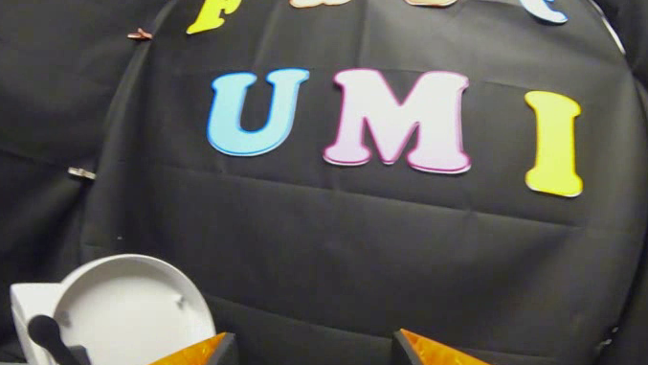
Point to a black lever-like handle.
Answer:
(55, 343)

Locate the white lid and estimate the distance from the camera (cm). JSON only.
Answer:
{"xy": [131, 315], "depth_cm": 35.4}

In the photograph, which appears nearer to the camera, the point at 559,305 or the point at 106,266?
the point at 106,266

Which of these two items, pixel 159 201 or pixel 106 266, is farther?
pixel 159 201

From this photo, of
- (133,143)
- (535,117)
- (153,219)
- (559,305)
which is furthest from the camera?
(133,143)

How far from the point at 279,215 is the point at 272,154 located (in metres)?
0.197

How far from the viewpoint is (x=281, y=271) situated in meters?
0.740

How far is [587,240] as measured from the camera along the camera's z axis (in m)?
0.543

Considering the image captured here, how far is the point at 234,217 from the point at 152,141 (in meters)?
0.539

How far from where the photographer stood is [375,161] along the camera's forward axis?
75.9 centimetres

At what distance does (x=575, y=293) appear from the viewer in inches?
20.34

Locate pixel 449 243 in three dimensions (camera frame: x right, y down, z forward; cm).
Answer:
(28.0, 15.2, 64.7)

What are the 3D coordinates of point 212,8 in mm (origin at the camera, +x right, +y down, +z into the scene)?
(-535, -996, 1245)

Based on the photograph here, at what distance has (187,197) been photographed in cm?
91.1

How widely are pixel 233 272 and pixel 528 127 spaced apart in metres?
0.889

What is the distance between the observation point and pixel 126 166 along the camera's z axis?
1.062 metres

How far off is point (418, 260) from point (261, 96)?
0.708 metres

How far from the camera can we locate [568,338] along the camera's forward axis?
1.593 ft

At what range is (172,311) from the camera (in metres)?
0.432
